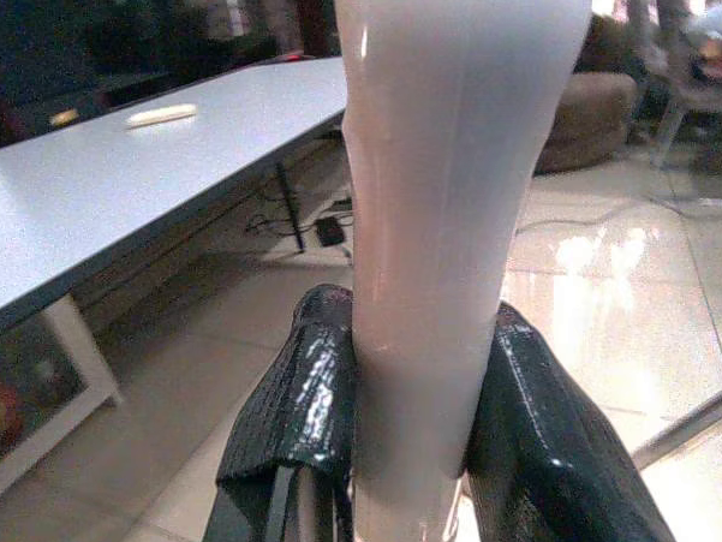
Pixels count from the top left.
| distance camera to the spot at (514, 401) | 6.7cm |
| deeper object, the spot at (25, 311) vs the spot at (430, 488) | the spot at (25, 311) |
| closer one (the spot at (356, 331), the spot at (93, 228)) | the spot at (356, 331) |
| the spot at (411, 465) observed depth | 7.7cm |
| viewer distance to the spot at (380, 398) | 7.1cm |
